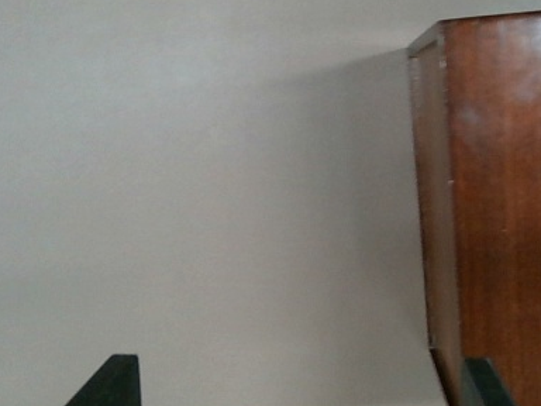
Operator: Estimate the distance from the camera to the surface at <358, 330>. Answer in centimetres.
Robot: 62.6 centimeters
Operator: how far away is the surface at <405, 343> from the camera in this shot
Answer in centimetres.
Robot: 62.2 centimeters
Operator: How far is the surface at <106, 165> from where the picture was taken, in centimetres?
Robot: 63.1 centimeters
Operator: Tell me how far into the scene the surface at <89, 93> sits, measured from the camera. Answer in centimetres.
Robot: 61.8 centimeters
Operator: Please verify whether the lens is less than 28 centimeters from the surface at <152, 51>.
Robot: Nope
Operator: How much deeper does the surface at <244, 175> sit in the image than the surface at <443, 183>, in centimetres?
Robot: 20.3 centimeters
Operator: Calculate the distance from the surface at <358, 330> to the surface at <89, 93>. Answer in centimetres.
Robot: 40.0 centimeters
